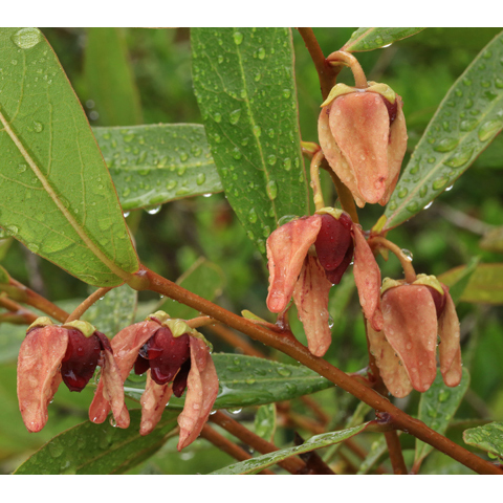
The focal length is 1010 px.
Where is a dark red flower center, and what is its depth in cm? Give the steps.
Position in the image: (334, 245)
Edge pixels: (334, 284), (335, 219)
Size in the image = sqrt((335 - 334)^2 + (284 - 219)^2) = 65 px
Real size: about 1.2 cm
Depth = focal length * real size / size in the image = 1010 * 1.2 / 65 = 18.6 cm
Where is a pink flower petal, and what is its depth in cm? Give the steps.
Position in the image: (197, 393)
Edge pixels: (189, 444), (204, 343)
Size in the image = sqrt((204 - 189)^2 + (444 - 343)^2) = 102 px
Real size: about 2.0 cm
Depth = focal length * real size / size in the image = 1010 * 2.0 / 102 = 19.8 cm
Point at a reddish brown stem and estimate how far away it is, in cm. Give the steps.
Position in the image: (313, 365)
Edge pixels: (140, 270), (502, 472)
Size in the image = sqrt((502 - 140)^2 + (472 - 270)^2) = 415 px
Real size: about 8.3 cm
Depth = focal length * real size / size in the image = 1010 * 8.3 / 415 = 20.2 cm
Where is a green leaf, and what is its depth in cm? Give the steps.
Position in the image: (252, 123)
Edge pixels: (233, 28), (264, 250)
Size in the image = sqrt((264 - 233)^2 + (250 - 28)^2) = 224 px
Real size: about 4.8 cm
Depth = focal length * real size / size in the image = 1010 * 4.8 / 224 = 21.6 cm
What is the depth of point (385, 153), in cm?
19.5
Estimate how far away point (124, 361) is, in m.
0.20
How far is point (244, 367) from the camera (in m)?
0.23
